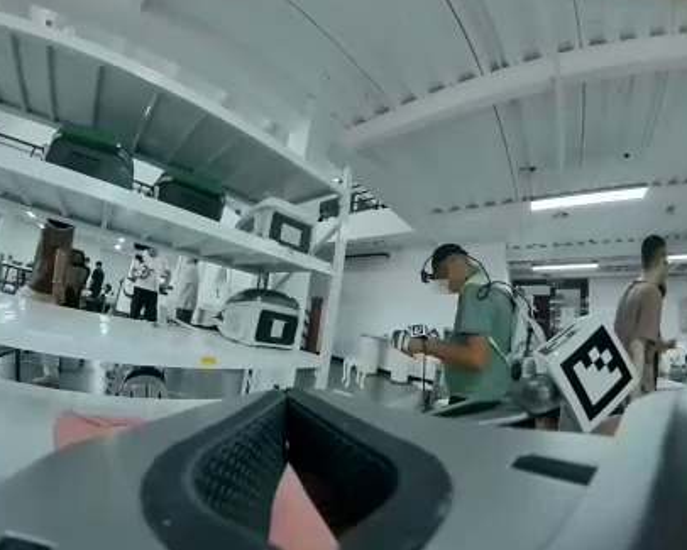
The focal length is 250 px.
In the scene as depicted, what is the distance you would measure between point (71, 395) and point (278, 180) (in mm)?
1403

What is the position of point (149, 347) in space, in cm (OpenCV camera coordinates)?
(-53.3, 22.0, 57.5)

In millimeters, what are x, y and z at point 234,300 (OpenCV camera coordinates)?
(-492, 123, 1090)

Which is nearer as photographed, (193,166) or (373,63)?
(193,166)

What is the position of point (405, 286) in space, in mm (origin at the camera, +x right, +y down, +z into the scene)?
(1057, 204, 4457)

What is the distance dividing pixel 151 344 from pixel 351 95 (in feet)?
6.715

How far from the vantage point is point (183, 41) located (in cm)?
98.0

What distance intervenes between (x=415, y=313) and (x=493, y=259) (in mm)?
1504

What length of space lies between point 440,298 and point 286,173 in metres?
3.612

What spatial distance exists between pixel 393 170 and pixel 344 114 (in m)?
0.917

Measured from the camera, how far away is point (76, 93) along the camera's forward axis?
48.2 cm

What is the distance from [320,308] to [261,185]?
3.189 meters

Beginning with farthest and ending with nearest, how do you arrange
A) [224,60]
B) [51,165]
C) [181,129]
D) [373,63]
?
[373,63], [224,60], [181,129], [51,165]

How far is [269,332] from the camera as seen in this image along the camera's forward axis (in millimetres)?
1062

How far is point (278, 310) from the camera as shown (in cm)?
109.9

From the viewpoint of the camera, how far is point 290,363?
38.51 inches

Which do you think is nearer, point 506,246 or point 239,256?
point 239,256

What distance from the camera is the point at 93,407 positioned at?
0.650 m

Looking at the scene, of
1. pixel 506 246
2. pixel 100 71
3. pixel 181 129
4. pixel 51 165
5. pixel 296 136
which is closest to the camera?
pixel 51 165

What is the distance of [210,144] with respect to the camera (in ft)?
2.954

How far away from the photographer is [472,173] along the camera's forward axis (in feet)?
8.374

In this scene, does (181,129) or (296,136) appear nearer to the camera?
(181,129)

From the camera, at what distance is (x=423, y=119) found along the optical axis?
5.522 ft
